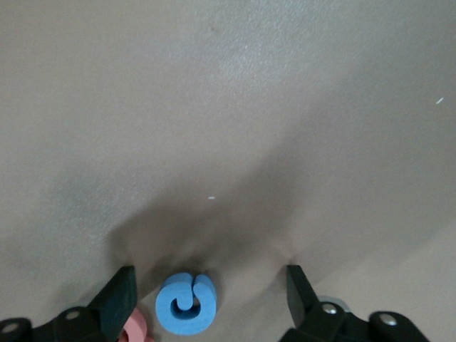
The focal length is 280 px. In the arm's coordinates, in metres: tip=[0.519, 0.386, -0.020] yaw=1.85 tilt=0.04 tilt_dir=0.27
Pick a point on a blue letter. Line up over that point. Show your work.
Blue letter: at (186, 303)
Going straight down, the gripper lands at: (211, 272)
Error right in the picture ≈ -0.012 m
Error up in the picture ≈ -0.004 m
Picture right, in the arm's axes = (cos(yaw), sin(yaw)) = (cos(1.85), sin(1.85)) = (-0.276, 0.961)
Picture up, in the arm's axes = (-sin(yaw), cos(yaw)) = (-0.961, -0.276)
Move = error right * picture right + error up * picture up = -0.012 * (-0.276, 0.961) + (-0.004) * (-0.961, -0.276) = (0.007, -0.010) m
Target = tip + move = (0.519, 0.386) + (0.007, -0.010) = (0.526, 0.376) m
Length of the move = sqrt(0.007^2 + (-0.010)^2) = 0.012 m
Lined up to begin with (within 0.02 m)? 0.012 < 0.02, so yes
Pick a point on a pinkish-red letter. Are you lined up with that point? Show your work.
Pinkish-red letter: at (134, 330)
Going straight down, the gripper lands at: (211, 272)
Error right in the picture ≈ -0.040 m
Error up in the picture ≈ -0.019 m
Picture right, in the arm's axes = (cos(yaw), sin(yaw)) = (cos(1.85), sin(1.85)) = (-0.276, 0.961)
Picture up, in the arm's axes = (-sin(yaw), cos(yaw)) = (-0.961, -0.276)
Move = error right * picture right + error up * picture up = -0.040 * (-0.276, 0.961) + (-0.019) * (-0.961, -0.276) = (0.029, -0.033) m
Target = tip + move = (0.519, 0.386) + (0.029, -0.033) = (0.548, 0.353) m
Length of the move = sqrt(0.029^2 + (-0.033)^2) = 0.044 m
Lined up (within 0.02 m)? 0.044 >= 0.02, so no
